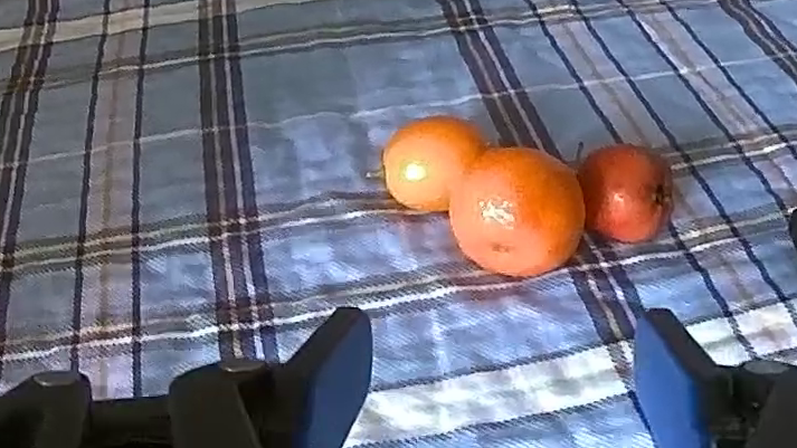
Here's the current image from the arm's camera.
Width of the small orange fruit at column 515, row 205 please.
a: 159 mm
b: 78 mm
c: 38 mm
d: 19 mm
-> c
Which object lies further away from the lens, the plaid bedspread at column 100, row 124 or the small orange fruit at column 515, row 205?
a: the plaid bedspread
b: the small orange fruit
-> a
Could you estimate how far the red apple at column 627, row 184 is from the camera?
a: 249 mm
b: 385 mm
-> a
